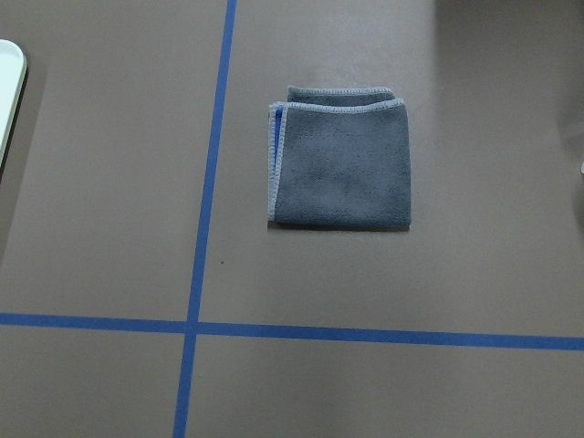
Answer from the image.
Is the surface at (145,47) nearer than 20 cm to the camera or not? No.
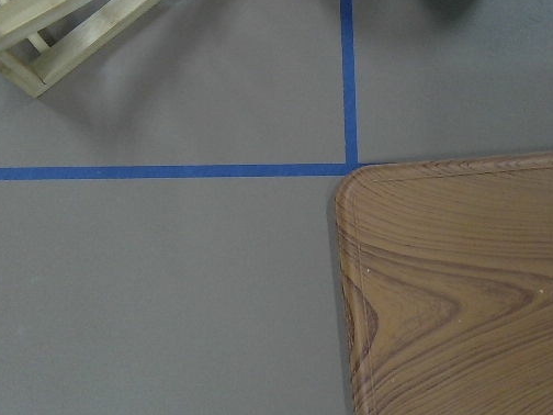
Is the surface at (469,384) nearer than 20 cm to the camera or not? No.
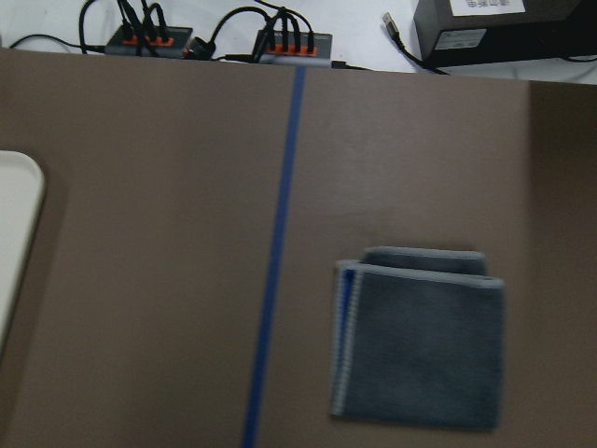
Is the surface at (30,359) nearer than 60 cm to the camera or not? Yes.
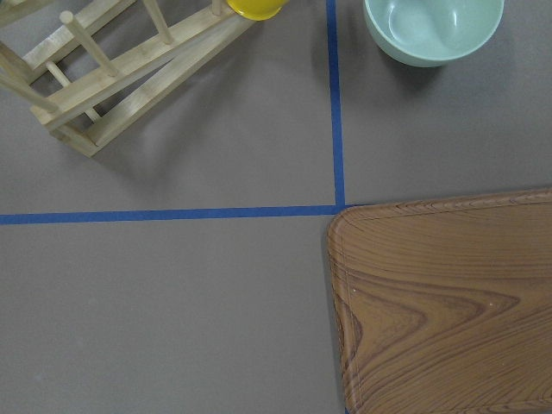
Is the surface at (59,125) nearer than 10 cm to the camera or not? No.
